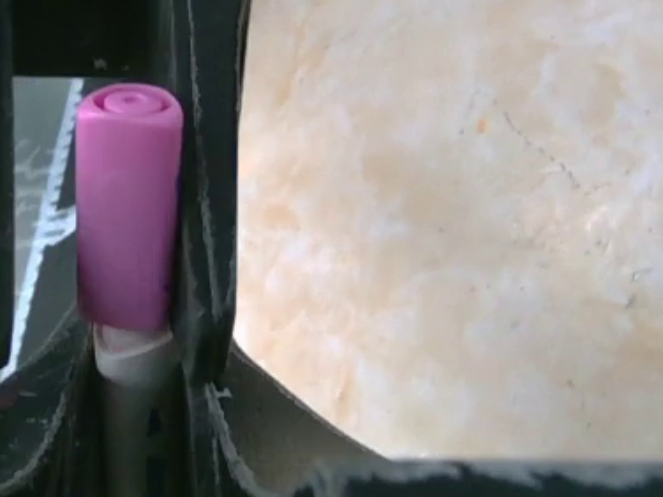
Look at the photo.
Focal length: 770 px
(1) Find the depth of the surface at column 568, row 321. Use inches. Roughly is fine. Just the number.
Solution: 12
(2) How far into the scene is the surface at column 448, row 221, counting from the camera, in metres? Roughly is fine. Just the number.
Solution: 0.34
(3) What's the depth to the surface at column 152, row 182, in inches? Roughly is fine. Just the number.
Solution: 4
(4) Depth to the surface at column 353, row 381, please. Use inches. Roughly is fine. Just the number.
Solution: 13
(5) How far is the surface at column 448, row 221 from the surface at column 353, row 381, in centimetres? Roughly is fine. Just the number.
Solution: 8
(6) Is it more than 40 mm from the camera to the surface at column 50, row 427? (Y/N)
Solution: Y
